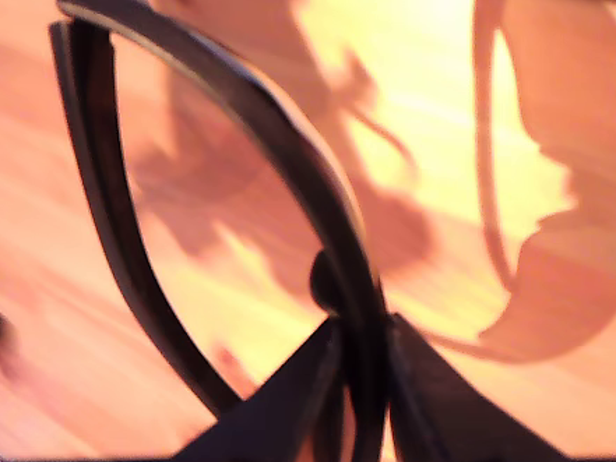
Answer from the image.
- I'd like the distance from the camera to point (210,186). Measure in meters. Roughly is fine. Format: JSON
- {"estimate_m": 0.30}
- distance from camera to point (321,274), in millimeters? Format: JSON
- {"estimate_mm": 121}
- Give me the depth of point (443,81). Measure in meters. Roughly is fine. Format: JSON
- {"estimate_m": 0.22}
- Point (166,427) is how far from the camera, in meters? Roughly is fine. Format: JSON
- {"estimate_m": 0.40}
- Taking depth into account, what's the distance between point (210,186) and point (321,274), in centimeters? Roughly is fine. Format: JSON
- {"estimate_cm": 19}
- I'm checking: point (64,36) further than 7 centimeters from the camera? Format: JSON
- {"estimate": true}
